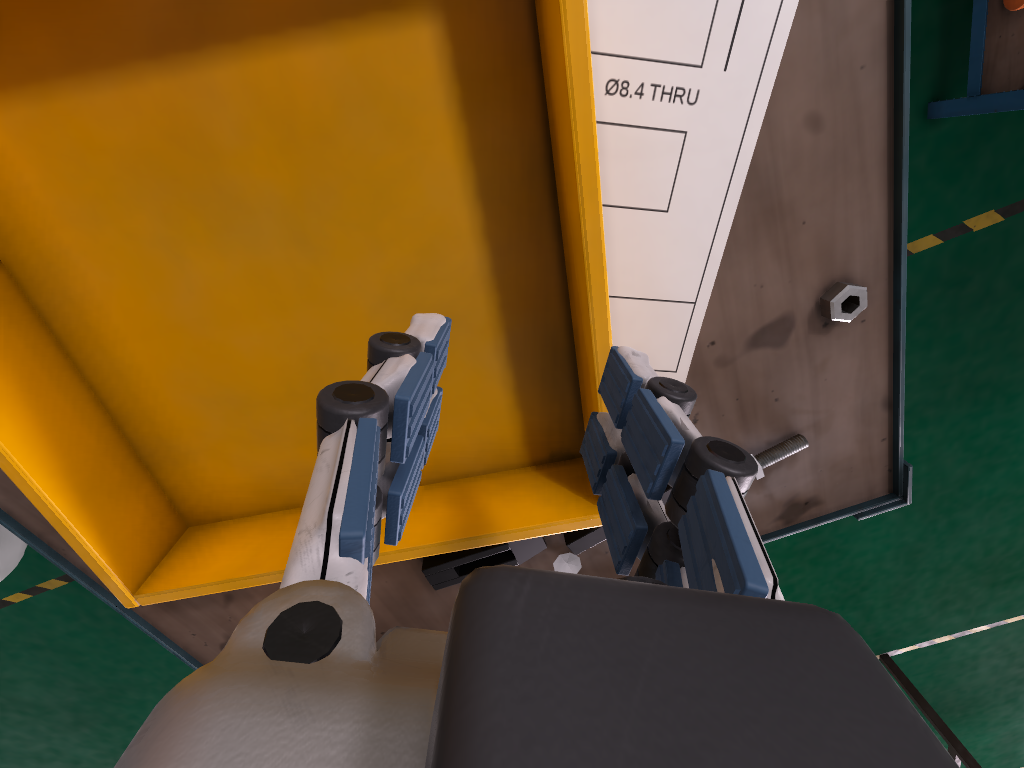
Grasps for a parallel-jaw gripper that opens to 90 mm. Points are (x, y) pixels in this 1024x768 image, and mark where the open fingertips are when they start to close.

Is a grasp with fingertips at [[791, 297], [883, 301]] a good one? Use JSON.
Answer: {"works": true}

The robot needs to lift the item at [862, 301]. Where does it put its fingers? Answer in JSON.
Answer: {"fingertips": [[815, 332], [859, 266]]}

